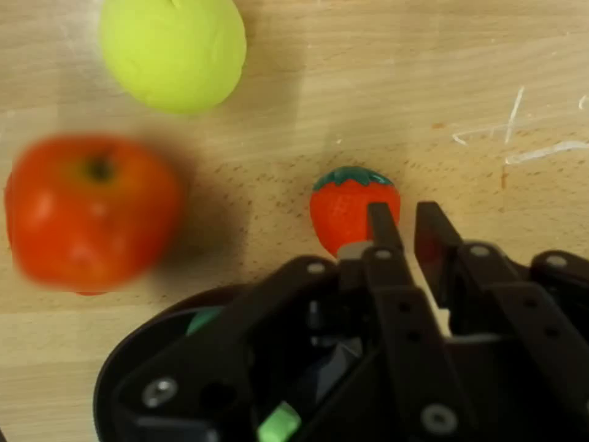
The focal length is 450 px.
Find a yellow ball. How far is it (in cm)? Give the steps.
Pixel: (173, 40)
Edges: (103, 56), (245, 56)
Apparent size = 245 - 103 = 142 px
True size ≈ 5.8 cm
Depth = focal length × true size / apparent size = 450 × 5.8 / 142 = 18.4 cm
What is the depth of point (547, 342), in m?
0.084
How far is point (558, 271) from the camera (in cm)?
11.6
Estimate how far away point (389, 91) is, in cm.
22.6
